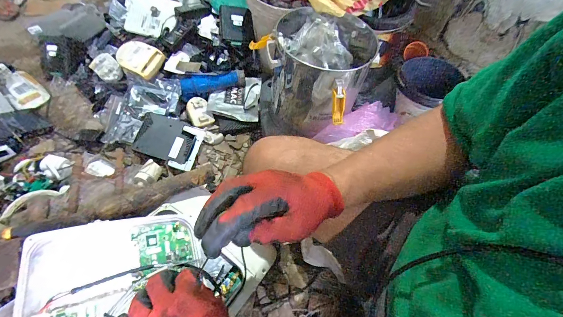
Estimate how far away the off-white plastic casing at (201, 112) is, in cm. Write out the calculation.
Edge pixels: (192, 97), (205, 127)
Physical size ≈ 12.2 cm
Size in pixels = sqrt((205 - 192)^2 + (127 - 97)^2) = 33 px
Focal length ≈ 270 px
Depth = focal length * physical size / size in pixels = 270 * 12.2 / 33 = 99.8 cm
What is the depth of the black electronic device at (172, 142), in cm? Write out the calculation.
Edge pixels: (139, 129), (197, 152)
Physical size ≈ 22.0 cm
Size in pixels = sqrt((197 - 139)^2 + (152 - 129)^2) = 62 px
Depth = focal length * physical size / size in pixels = 270 * 22.0 / 62 = 95.8 cm
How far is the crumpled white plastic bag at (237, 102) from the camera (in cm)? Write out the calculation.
Edge pixels: (208, 99), (259, 99)
Physical size ≈ 19.9 cm
Size in pixels = 259 - 208 = 51 px
Depth = focal length * physical size / size in pixels = 270 * 19.9 / 51 = 105.4 cm
